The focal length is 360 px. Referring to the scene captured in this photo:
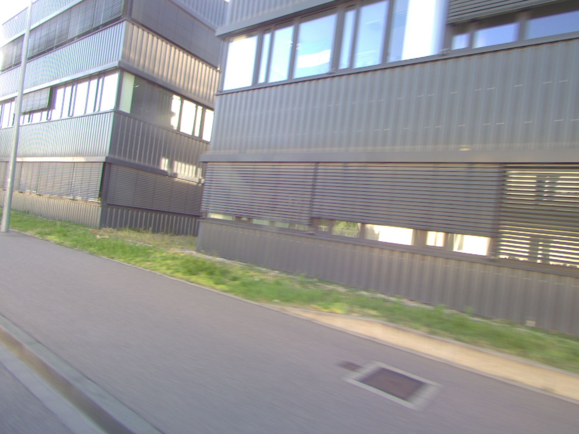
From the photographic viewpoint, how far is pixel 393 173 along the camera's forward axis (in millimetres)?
6854

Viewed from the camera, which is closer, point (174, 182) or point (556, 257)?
point (556, 257)

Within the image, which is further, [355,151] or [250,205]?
[250,205]

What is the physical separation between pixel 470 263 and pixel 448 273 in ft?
1.30

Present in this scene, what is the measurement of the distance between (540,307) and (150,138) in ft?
48.7

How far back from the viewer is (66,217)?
1610 cm

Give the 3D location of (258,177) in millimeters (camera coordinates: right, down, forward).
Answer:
(-769, -965, 9135)

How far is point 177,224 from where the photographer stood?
54.5ft

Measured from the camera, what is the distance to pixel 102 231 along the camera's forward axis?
532 inches

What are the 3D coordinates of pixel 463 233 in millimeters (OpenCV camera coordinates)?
(2990, 273, 5934)

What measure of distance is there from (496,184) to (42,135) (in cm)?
2053

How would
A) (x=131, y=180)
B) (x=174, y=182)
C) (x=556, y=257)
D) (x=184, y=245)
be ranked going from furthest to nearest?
(x=174, y=182), (x=131, y=180), (x=184, y=245), (x=556, y=257)

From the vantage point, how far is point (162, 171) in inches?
626

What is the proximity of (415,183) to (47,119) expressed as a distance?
19.1m

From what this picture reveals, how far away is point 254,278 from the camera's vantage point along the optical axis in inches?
298

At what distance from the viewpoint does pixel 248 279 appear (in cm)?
732

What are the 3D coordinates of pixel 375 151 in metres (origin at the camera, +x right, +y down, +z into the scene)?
(1.77, -1.29, 7.27)

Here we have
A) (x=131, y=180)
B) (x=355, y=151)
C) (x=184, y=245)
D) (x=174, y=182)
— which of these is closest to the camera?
(x=355, y=151)

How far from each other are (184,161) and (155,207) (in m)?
2.49

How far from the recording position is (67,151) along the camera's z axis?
1656 cm

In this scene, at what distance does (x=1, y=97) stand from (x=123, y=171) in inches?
571

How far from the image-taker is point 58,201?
1674cm

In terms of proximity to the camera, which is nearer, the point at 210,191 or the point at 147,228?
the point at 210,191
